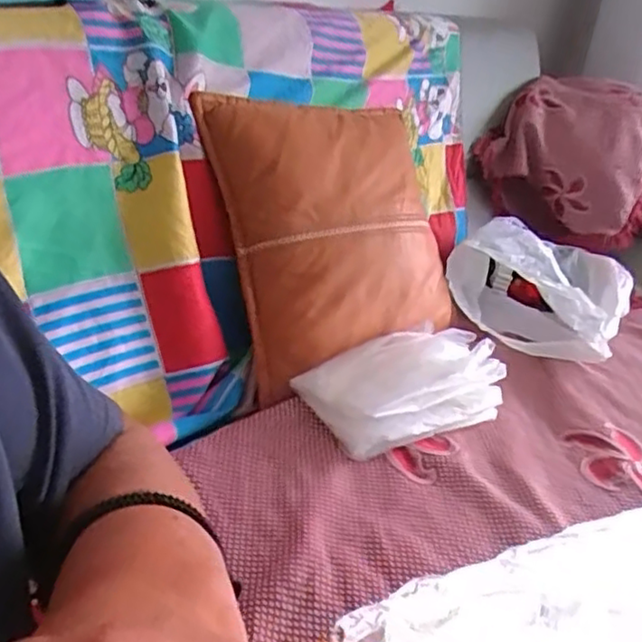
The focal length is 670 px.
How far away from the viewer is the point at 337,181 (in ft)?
2.943

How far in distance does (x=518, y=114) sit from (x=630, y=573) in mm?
880

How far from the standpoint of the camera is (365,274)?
88.2cm

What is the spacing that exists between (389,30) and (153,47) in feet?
1.665

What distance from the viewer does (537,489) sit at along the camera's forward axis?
732mm

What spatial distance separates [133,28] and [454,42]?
2.177 ft

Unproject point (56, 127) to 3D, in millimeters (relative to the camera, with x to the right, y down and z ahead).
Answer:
(-284, -207, 715)

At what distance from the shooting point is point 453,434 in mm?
788

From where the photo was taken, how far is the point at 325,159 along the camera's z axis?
0.882 m

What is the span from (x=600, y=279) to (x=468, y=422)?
420 mm

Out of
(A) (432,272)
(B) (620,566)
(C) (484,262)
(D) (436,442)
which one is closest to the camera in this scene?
(B) (620,566)

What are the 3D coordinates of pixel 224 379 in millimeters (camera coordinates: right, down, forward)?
(-119, 72, 822)

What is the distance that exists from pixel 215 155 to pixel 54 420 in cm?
61.1

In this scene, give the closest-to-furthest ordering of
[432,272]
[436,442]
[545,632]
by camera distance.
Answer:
[545,632] < [436,442] < [432,272]

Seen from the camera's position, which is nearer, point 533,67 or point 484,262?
point 484,262

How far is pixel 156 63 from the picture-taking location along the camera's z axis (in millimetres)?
764

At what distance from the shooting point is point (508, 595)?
43.3 centimetres

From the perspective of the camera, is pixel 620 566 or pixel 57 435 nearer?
pixel 57 435

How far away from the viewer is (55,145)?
714mm

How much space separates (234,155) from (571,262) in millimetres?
595

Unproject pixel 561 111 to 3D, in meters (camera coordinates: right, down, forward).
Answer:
(0.478, -0.415, 1.321)

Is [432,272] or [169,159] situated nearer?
[169,159]

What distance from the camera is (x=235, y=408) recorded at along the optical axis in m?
0.827
